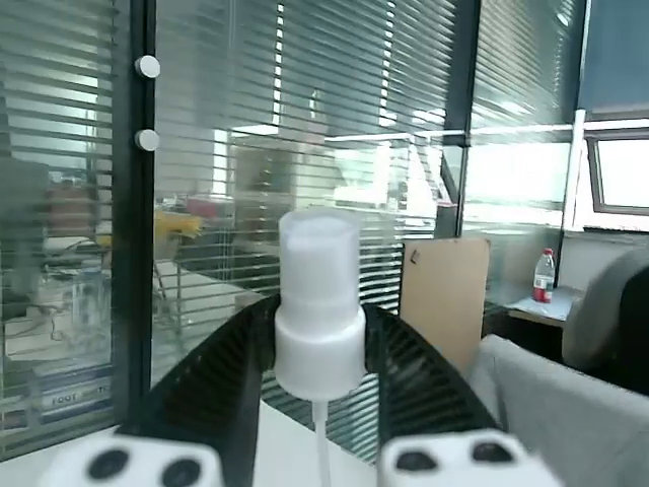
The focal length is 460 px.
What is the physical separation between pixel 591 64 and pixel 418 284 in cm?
135.8

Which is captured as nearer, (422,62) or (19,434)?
(19,434)

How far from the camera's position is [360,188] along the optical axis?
3.298 ft

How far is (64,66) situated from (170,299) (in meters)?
0.36

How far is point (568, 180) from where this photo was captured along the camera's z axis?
188.1 centimetres

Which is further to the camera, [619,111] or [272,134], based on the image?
[619,111]

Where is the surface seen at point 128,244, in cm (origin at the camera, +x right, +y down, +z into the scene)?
(-29.9, 0.0, 66.9)

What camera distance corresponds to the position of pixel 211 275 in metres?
0.78

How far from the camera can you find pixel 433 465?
72 millimetres

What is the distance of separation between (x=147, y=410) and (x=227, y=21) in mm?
767

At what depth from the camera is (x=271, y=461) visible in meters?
0.62

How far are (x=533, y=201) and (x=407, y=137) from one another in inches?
30.84

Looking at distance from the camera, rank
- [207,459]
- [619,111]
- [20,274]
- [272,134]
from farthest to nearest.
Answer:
[619,111] > [272,134] > [20,274] > [207,459]

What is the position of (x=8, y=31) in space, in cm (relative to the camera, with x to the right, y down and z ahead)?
(-38.3, -25.0, 53.4)

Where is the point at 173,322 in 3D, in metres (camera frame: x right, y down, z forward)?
(-0.259, 0.127, 0.745)

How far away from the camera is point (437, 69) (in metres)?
1.16

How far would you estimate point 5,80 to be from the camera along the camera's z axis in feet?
1.77

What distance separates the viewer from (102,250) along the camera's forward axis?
651 mm

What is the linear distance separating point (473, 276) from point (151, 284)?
928mm

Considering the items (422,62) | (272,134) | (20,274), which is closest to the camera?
(20,274)

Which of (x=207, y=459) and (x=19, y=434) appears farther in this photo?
(x=19, y=434)

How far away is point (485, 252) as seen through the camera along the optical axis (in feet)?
4.48

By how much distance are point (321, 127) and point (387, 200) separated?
0.855 feet
